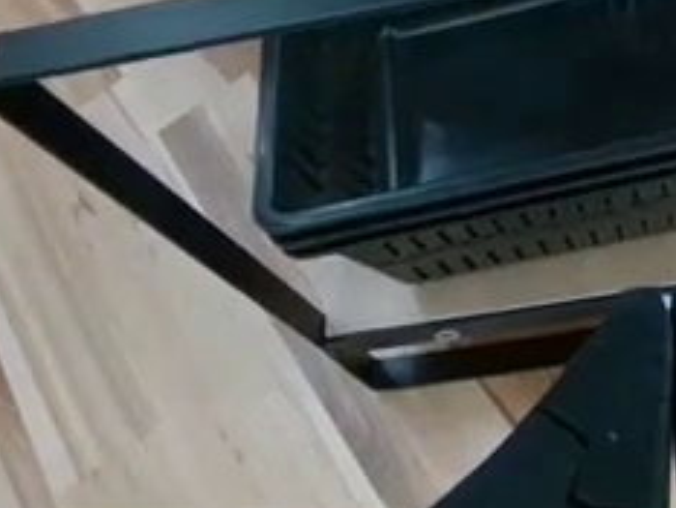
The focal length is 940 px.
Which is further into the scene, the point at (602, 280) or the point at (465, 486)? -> point at (602, 280)
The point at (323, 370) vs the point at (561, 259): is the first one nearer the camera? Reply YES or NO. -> NO
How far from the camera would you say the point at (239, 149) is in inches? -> 15.3
